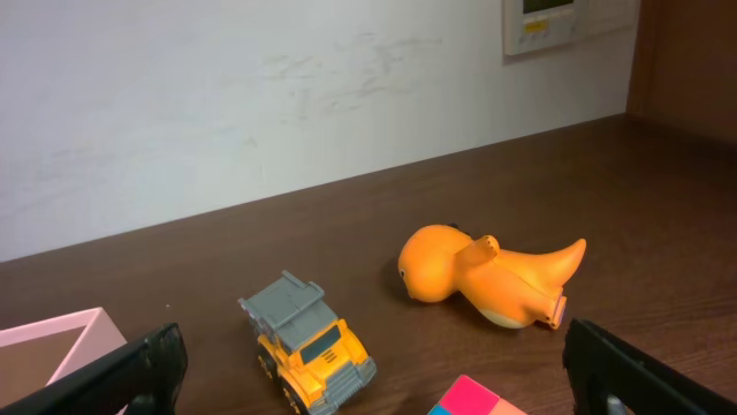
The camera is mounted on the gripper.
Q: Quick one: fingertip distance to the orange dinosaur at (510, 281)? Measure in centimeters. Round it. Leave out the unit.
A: 21
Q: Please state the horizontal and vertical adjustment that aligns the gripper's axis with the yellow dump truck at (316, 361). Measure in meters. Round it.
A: left: 0.03 and down: 0.13
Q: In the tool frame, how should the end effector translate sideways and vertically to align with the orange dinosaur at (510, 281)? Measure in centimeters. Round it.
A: right: 10 and down: 9
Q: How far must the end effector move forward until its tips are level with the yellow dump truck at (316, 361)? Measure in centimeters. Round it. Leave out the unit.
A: 12
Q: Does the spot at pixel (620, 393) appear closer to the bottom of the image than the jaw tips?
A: yes
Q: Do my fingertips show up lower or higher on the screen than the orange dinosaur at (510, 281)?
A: lower
